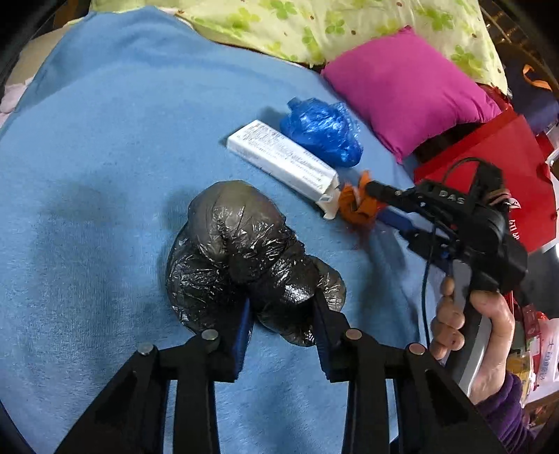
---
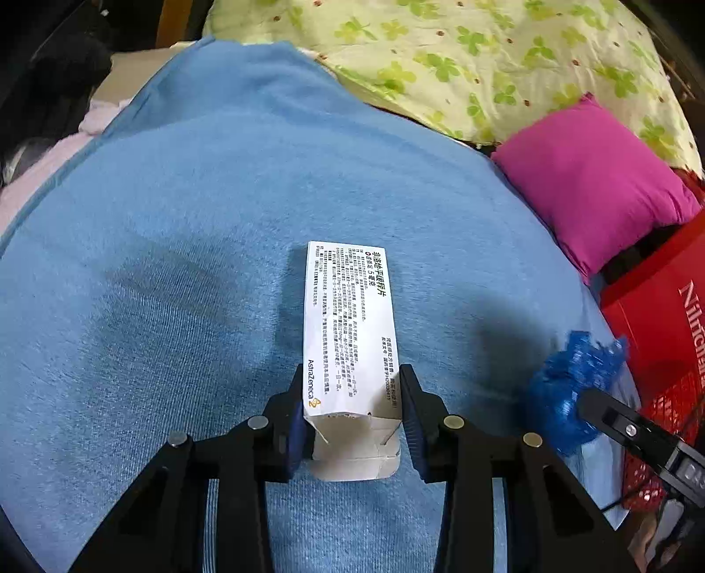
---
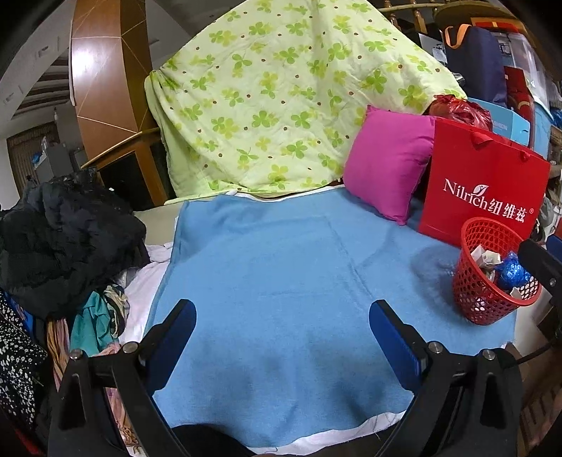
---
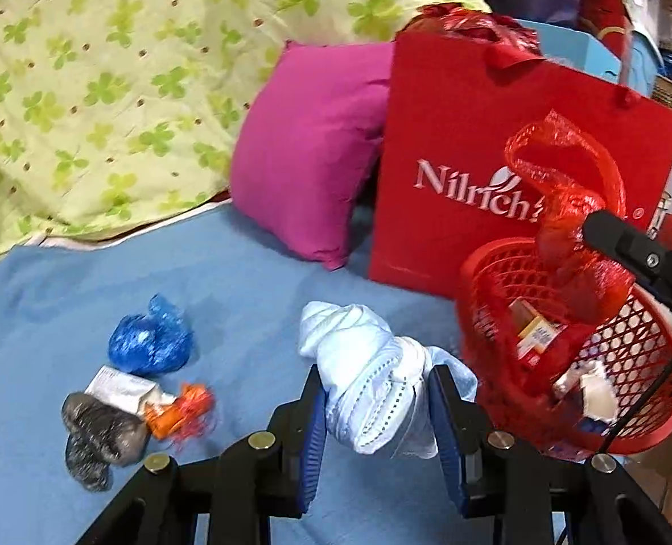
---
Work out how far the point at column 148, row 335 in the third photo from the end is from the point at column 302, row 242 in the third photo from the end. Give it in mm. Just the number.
108
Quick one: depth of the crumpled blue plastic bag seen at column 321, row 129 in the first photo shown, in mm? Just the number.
188
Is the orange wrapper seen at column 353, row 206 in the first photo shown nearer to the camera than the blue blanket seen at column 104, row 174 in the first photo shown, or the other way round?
blue blanket
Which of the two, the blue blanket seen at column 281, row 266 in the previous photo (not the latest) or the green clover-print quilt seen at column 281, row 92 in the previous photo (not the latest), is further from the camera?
green clover-print quilt
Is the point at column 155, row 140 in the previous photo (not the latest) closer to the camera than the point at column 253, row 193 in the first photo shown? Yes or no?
No
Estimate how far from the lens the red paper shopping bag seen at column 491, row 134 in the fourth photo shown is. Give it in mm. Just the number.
292
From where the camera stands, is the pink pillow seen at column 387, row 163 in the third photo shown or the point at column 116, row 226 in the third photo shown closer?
point at column 116, row 226 in the third photo shown
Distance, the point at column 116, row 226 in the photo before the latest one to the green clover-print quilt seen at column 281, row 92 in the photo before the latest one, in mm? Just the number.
945
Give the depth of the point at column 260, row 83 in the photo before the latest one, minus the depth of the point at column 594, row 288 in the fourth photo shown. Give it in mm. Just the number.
789
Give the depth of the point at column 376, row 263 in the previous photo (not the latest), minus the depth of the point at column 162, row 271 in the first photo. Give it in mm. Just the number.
358
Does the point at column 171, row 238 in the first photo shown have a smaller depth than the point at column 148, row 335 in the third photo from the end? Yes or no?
No
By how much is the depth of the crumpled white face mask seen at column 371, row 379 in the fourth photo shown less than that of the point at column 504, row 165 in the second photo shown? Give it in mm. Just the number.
358
